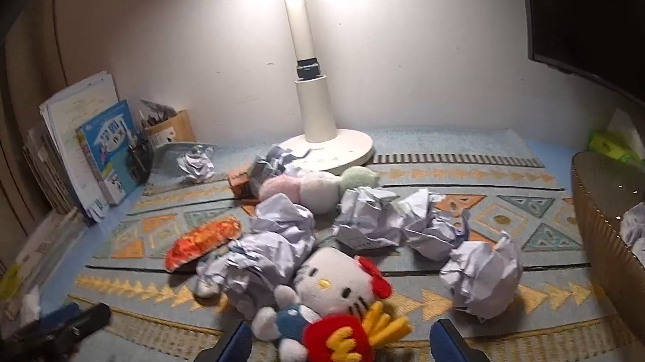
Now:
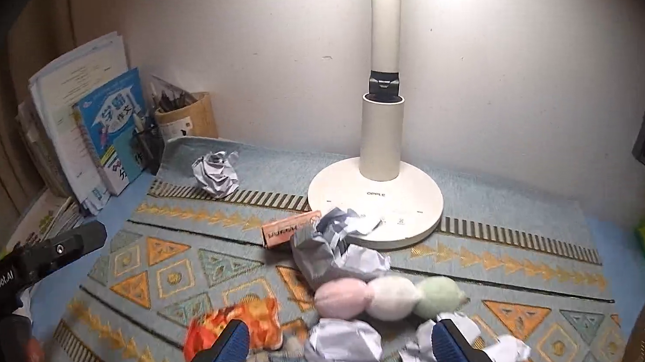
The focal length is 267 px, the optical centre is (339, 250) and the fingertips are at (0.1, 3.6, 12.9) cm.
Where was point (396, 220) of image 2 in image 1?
[332, 158]
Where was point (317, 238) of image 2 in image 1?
[262, 161]
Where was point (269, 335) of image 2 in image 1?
[228, 229]
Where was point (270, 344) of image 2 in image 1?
[229, 236]
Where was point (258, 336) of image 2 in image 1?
[220, 232]
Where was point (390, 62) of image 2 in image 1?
[309, 51]
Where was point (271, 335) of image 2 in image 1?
[230, 229]
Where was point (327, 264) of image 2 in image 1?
[269, 176]
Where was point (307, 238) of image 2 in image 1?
[254, 165]
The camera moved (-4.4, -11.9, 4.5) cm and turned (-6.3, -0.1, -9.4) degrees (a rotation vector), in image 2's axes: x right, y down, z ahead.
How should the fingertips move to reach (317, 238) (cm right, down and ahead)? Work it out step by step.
In image 1: (262, 161)
Lens distortion: too large to triangulate
Depth: about 19.2 cm
Right of the camera = (x - centre x) * depth / focal length = (317 - 339) * 19.2 / 267 = -1.6 cm
Down from the camera = (y - centre y) * depth / focal length = (238 - 250) * 19.2 / 267 = -0.9 cm
From the fingertips = (right, down, depth) - fingertips = (-1.6, -0.9, 19.2) - (0.1, 3.6, 12.9) = (-1.7, -4.5, 6.3) cm
Would closing now pinch that exact spot? no
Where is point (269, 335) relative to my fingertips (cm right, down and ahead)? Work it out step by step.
In image 1: (228, 229)
Lens distortion: small
With the camera's turn undone = (228, 229) rotated by (6.3, 0.1, 9.4) degrees = (234, 181)
Parallax in y = 181 - 335 = -154 px
Pixels from centre = 181 - 250 = -69 px
Depth = (focal length * move down - pixels from centre * move ahead) / parallax = (267 * (-11.9) - (-69) * 4.5) / (-154) = (-3177.3 - (-310.5)) / (-154) = -2866.8 / (-154) = 18.6 cm
Right of the camera: about -5.2 cm
Down from the camera: about 6.3 cm
From the fingertips = (right, down, depth) - fingertips = (-5.2, 6.3, 18.6) - (0.1, 3.6, 12.9) = (-5.3, 2.7, 5.7) cm
Would closing now pinch that exact spot? no
